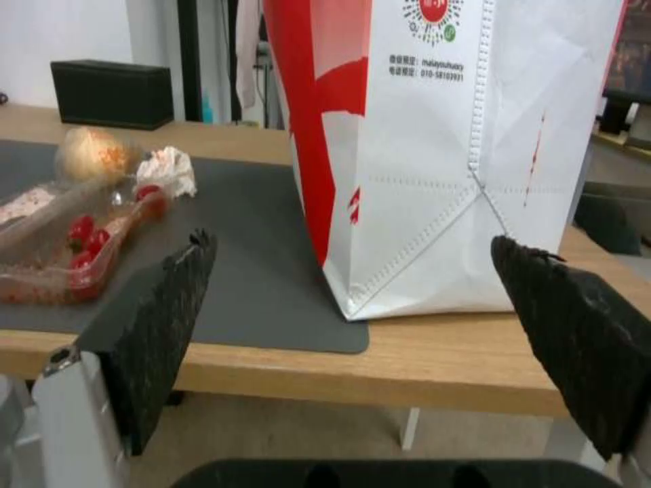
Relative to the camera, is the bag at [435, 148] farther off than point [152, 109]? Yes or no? No.
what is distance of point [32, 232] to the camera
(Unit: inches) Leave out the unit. 12.4
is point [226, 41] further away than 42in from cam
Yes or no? Yes.
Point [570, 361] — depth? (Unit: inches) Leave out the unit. 3.5
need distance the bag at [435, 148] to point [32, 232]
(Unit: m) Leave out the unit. 0.374
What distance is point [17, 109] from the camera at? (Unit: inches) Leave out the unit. 30.7
